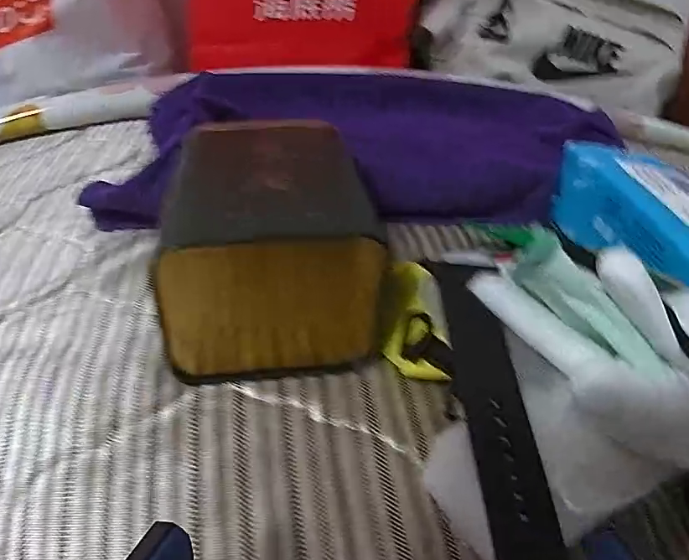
<question>Need depth of the spot at (254, 4) from the camera.</question>
<answer>Approximately 46.1 cm.</answer>
<question>Can you tell me which is farther away, the spot at (537, 12) or the spot at (170, 243)?</question>
<answer>The farther one is the spot at (537, 12).</answer>
<question>Say the depth of the spot at (56, 241).</question>
<answer>Estimated at 27.4 cm.</answer>
<question>I want to know how far the spot at (349, 106) is from the camera.</question>
<answer>It's about 44.5 cm away.</answer>
<question>At what distance from the camera does the spot at (440, 327) appear?</question>
<answer>About 17.4 cm.</answer>
<question>How far from the camera would you say the spot at (130, 465) is?</question>
<answer>Looks like 16.0 cm.</answer>
<question>Please determine how far apart the spot at (254, 4) and the spot at (56, 241) are.</question>
<answer>My estimate is 32.2 cm.</answer>
<question>Estimate how far the spot at (170, 243) lies from the spot at (440, 327) in the physical scene.</question>
<answer>Somewhere around 9.3 cm.</answer>
